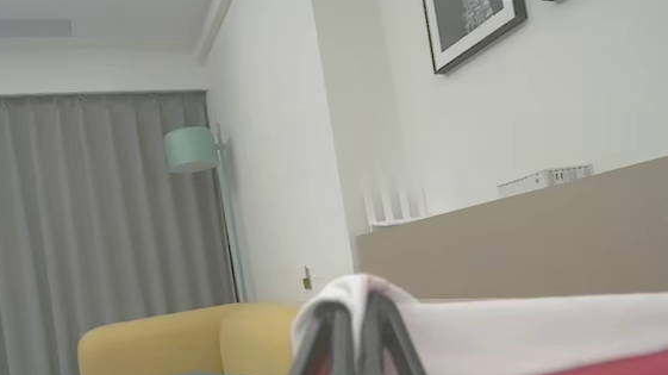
Estimate how far from the lens the spot at (303, 16) is. Tell me briefly.
2.29 metres, roughly.
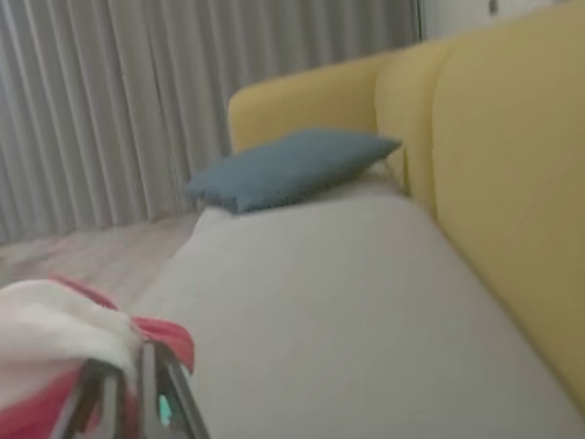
Estimate how far from the lens the teal pillow at (290, 166) is. Tell me briefly.
1.64 metres, roughly.
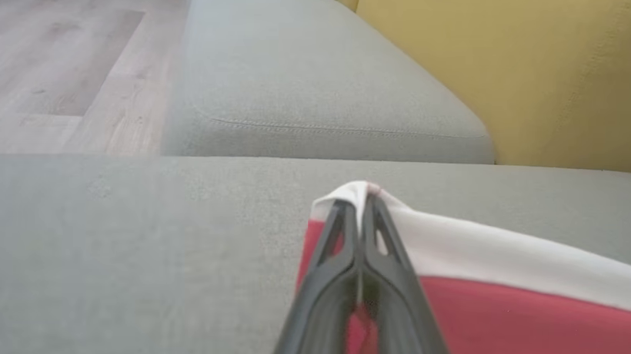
Estimate how far from the lens the spot at (47, 222) is. Tell me briefly.
0.28 metres, roughly.
